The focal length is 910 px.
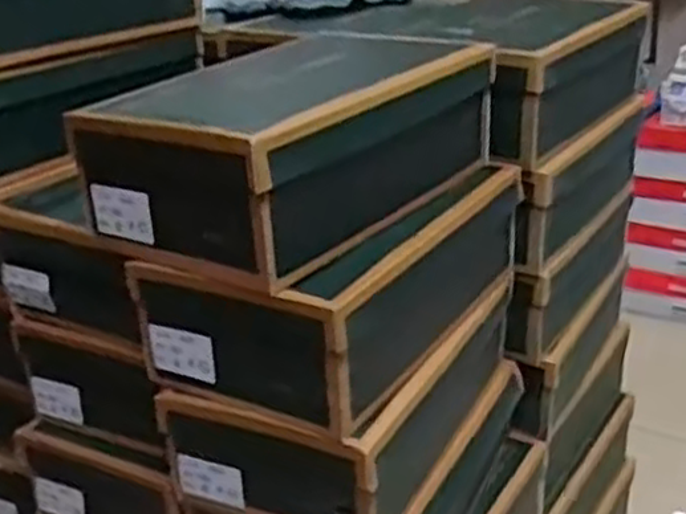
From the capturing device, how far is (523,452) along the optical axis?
961mm

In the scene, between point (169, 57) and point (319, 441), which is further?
point (169, 57)

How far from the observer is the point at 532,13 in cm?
100.1

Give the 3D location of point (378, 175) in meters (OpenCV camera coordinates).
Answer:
(0.027, -0.062, 0.692)

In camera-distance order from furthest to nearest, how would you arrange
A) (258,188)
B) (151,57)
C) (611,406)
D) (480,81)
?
(611,406) > (151,57) > (480,81) > (258,188)

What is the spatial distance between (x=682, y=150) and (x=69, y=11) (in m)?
1.561

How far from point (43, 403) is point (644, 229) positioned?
1627mm

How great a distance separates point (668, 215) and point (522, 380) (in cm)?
130.8

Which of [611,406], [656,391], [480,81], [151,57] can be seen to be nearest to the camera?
[480,81]

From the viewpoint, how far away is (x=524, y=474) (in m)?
0.961

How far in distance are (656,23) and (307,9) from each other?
1738 millimetres

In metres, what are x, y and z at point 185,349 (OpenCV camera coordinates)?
(-0.123, 0.072, 0.706)

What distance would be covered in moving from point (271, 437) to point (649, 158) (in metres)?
1.615

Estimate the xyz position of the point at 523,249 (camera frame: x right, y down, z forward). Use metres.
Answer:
(0.173, -0.007, 0.876)

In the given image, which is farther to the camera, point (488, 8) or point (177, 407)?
point (488, 8)

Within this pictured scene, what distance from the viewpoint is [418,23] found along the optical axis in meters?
0.999

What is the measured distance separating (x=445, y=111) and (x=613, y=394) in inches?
24.67

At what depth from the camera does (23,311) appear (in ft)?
2.768

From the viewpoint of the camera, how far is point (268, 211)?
59.2cm

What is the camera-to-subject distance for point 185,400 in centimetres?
71.9

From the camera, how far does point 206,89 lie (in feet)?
2.549

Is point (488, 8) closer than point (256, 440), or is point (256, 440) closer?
point (256, 440)

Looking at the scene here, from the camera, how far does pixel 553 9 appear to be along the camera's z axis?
1025 mm
